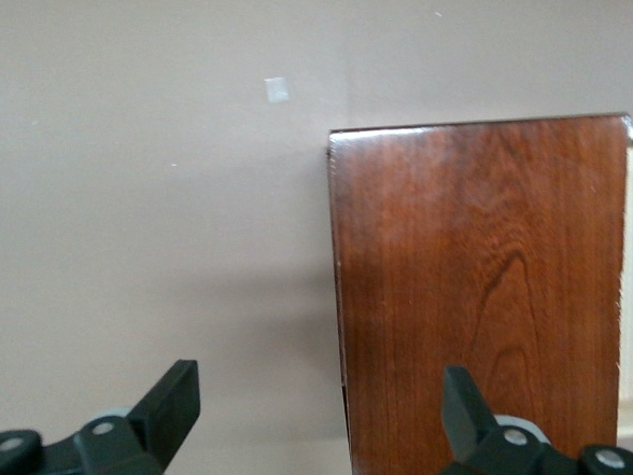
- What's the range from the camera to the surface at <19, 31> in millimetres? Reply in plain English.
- Measured from the camera, the surface at <19, 31> is 525 millimeters away.
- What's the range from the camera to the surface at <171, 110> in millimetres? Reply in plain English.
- Measured from the camera, the surface at <171, 110> is 540 millimeters away.
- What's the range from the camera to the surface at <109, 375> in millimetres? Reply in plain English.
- Measured from the camera, the surface at <109, 375> is 594 millimeters away.
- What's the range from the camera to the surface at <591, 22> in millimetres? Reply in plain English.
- Measured from the camera, the surface at <591, 22> is 525 millimeters away.
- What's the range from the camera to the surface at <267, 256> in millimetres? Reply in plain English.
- Measured from the camera, the surface at <267, 256> is 569 millimeters away.
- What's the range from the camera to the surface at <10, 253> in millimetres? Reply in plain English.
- Measured from the camera, the surface at <10, 253> is 567 millimeters away.
